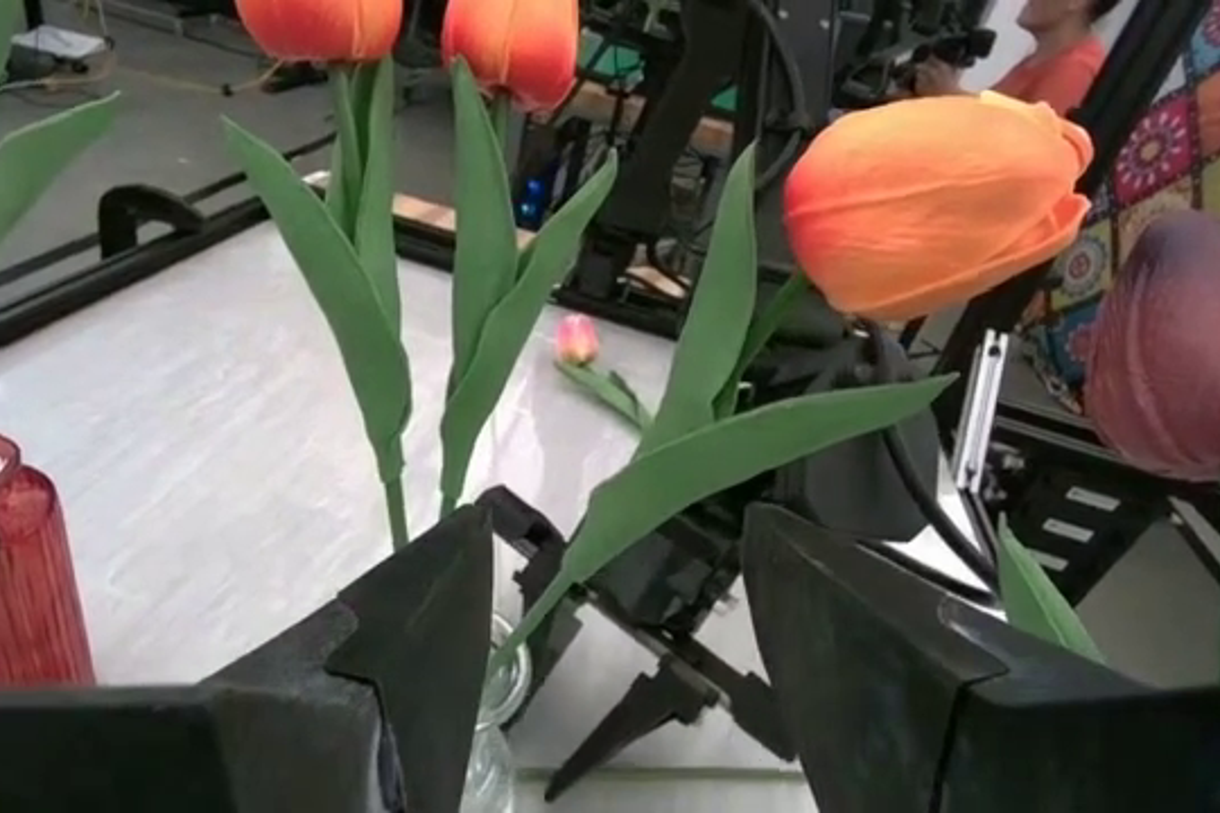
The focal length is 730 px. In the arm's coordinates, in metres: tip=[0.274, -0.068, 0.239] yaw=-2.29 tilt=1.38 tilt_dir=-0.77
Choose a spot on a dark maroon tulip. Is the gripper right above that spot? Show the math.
Dark maroon tulip: at (1180, 335)
Where the gripper would land: below the image
Offset right in the image ~ 0.076 m
Offset up in the image ~ 0.017 m
Image right, in the arm's axes = (cos(yaw), sin(yaw)) = (cos(-2.29), sin(-2.29)) = (-0.659, -0.752)
Image up, in the arm's axes = (-sin(yaw), cos(yaw)) = (0.752, -0.659)
Move = offset right * image right + offset up * image up = 0.076 * (-0.659, -0.752) + 0.017 * (0.752, -0.659) = (-0.037, -0.068) m
New position = tip + move = (0.274, -0.068) + (-0.037, -0.068) = (0.237, -0.136) m
Distance to move = sqrt((-0.037)**2 + (-0.068)**2) = 0.077 m
Lined up (within 0.02 m)? 0.077 >= 0.02, so no
